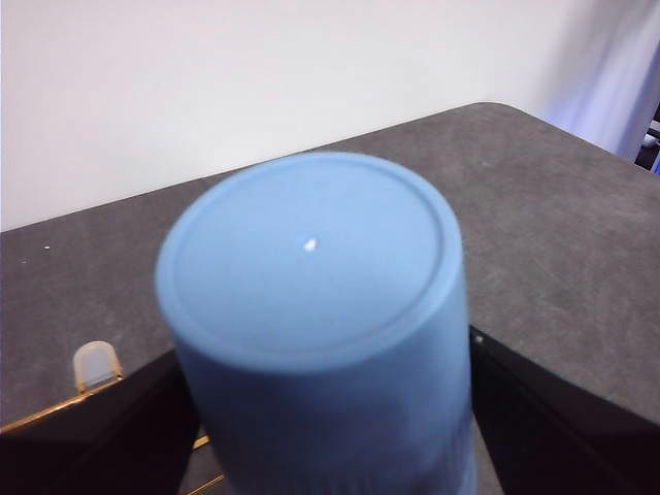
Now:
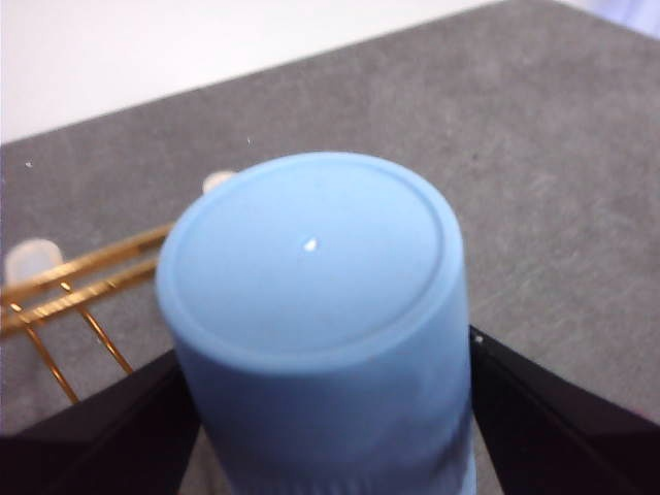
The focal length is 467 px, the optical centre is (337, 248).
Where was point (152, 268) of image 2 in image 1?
hidden
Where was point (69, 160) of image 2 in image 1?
[84, 243]
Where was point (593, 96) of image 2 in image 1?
[540, 198]
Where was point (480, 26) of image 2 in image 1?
[446, 130]
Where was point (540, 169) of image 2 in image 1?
[494, 264]
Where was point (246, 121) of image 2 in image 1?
hidden
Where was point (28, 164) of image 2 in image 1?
[46, 247]
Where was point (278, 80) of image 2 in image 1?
hidden
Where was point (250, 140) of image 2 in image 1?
hidden
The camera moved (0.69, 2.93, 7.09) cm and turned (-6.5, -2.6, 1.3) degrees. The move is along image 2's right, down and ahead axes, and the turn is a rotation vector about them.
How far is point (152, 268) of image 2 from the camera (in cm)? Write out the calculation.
Match in image 1: hidden, so can't triangulate
Depth ≈ 17.1 cm
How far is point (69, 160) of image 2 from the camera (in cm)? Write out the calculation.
Match in image 1: (84, 243)
Lens distortion: small
Corrected for the turn = (84, 243) rotated by (6.5, 2.6, -1.3) degrees = (109, 196)
Disparity in x = 109 - 69 = 40 px
Pixels from centre = 109 - 337 = -228 px
Depth = (focal length * move right - pixels from centre * move ahead) / disparity = (467 * 0.69 - (-228) * 7.09) / 40 = (322.23 - (-1616.52)) / 40 = 1938.75 / 40 = 48.5 cm
